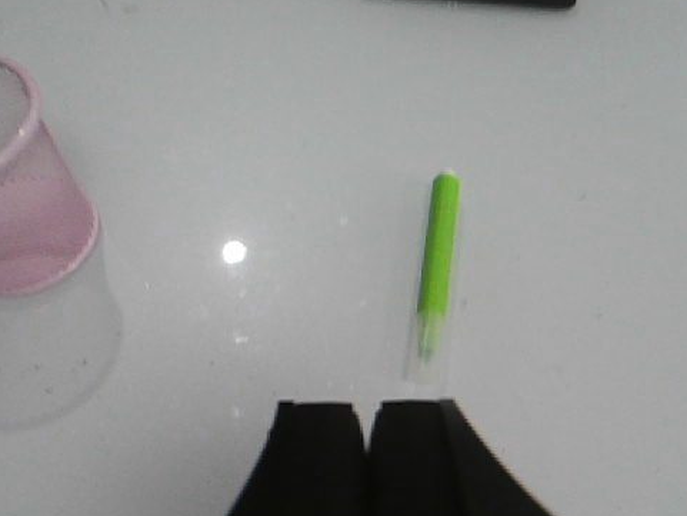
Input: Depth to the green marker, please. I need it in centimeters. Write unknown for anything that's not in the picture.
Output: The green marker sits about 38.3 cm away.
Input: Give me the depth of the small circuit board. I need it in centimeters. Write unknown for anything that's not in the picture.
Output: unknown
